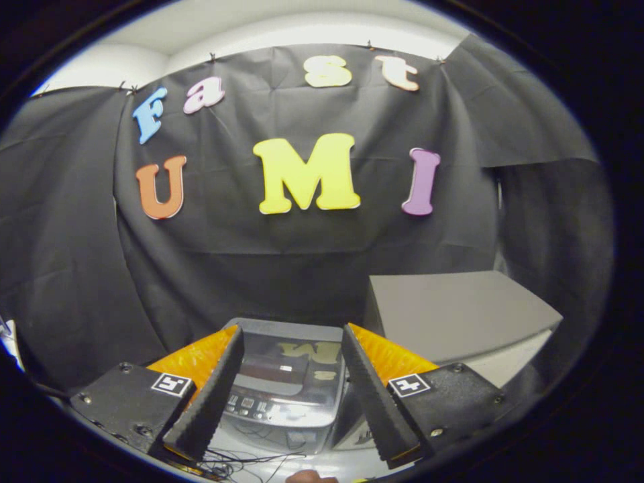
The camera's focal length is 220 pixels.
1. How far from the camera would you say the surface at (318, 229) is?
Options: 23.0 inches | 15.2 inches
23.0 inches
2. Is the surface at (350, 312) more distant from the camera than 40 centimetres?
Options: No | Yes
Yes
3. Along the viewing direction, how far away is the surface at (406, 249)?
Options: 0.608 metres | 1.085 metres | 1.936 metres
0.608 metres
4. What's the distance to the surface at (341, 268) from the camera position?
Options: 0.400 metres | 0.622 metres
0.622 metres
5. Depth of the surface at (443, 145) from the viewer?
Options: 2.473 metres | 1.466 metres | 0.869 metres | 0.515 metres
0.515 metres
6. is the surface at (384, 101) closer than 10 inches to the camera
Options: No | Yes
No
